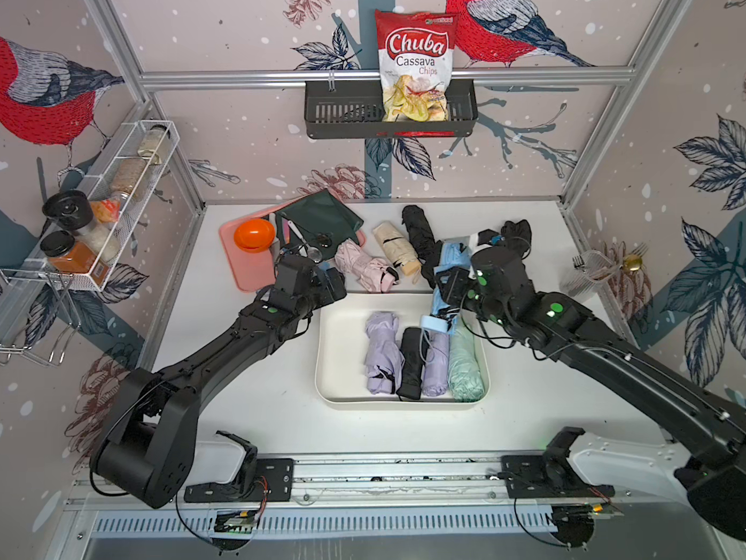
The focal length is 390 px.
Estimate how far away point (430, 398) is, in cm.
84.3
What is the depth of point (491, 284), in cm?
57.2
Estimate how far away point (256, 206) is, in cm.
123.9
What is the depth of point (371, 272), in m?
0.998
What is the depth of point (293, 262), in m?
0.685
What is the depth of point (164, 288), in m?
1.092
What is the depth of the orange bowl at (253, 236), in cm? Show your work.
Real size: about 10.8 cm
Edges: (233, 236), (273, 236)
Size in the image = 273 - 233 = 40 px
Distance from the camera = focal length * real size / size in the image = 390 * 10.8 / 40 = 105.3 cm
